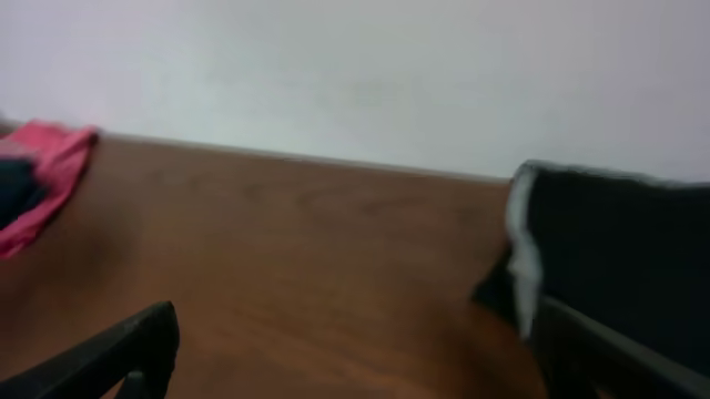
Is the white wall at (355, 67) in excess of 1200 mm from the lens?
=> Nope.
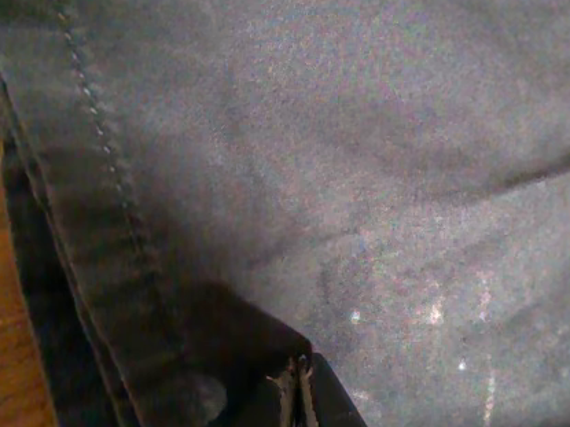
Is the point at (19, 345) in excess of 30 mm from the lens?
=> Yep.
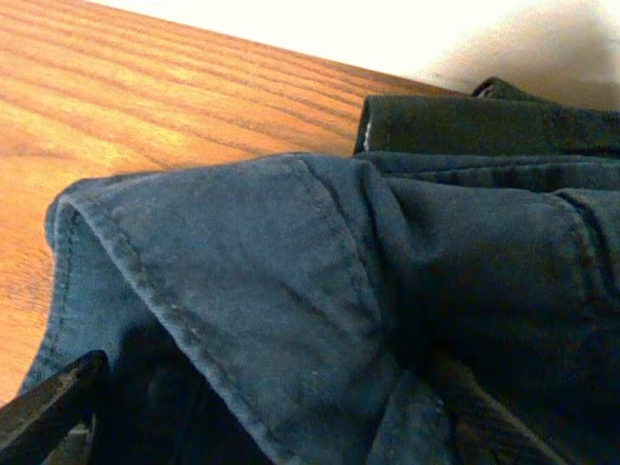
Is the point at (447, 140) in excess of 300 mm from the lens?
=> Nope.
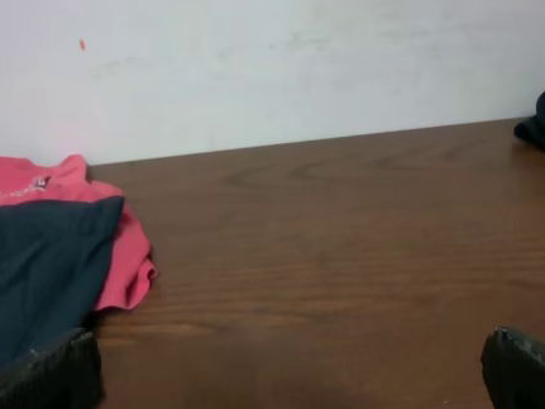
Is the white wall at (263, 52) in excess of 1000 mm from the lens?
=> Nope.
